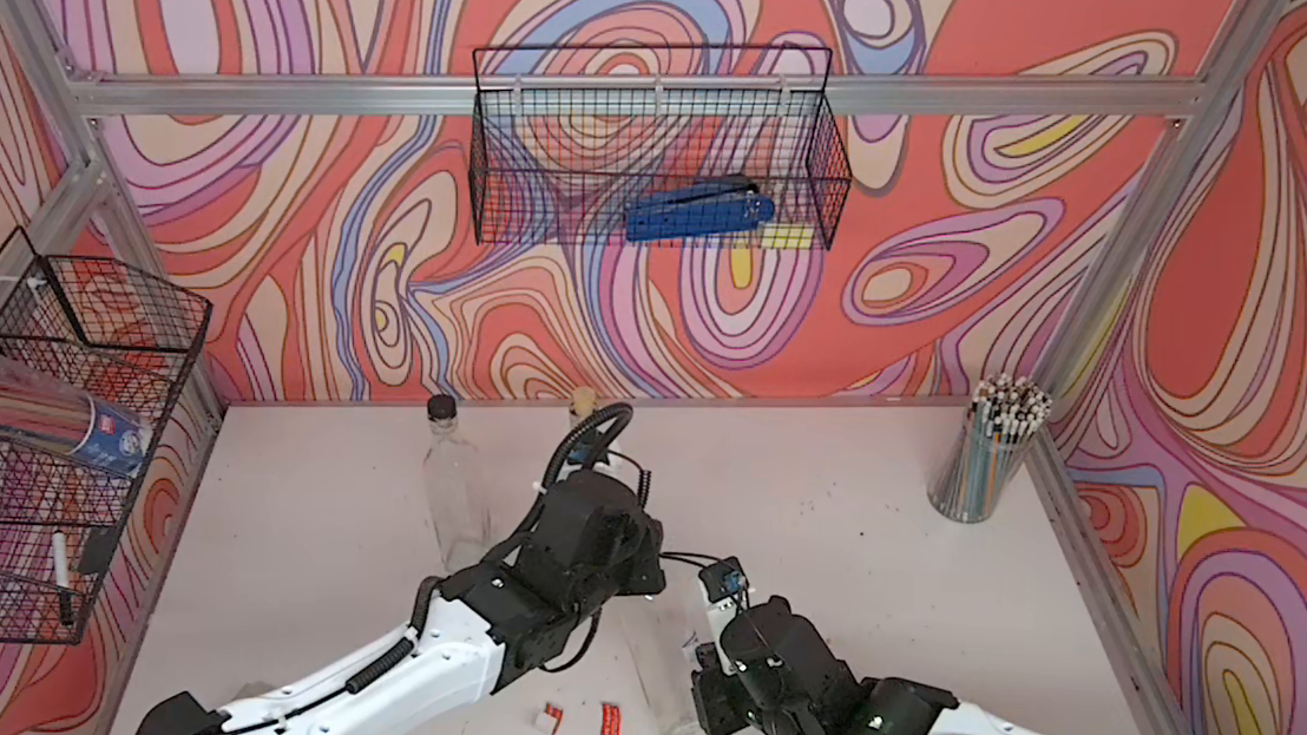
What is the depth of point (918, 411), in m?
1.264
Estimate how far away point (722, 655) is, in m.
0.636
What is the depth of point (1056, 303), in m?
1.146
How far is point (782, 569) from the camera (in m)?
1.056
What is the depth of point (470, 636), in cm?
56.7
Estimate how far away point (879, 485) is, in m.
1.138
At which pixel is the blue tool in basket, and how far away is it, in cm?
(709, 210), 82.8 cm
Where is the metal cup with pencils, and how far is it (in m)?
(1002, 417), 0.970 m
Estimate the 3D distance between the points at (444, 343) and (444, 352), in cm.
1.6
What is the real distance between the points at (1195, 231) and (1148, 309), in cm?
10.5
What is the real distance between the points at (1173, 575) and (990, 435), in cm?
26.7
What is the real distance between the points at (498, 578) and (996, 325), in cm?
87.5
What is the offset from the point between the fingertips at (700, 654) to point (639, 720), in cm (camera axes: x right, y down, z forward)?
-5.3, 8.8, 9.1
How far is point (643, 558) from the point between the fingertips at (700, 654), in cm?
15.3
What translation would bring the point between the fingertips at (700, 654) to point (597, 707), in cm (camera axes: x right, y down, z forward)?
-9.8, 7.7, 10.0
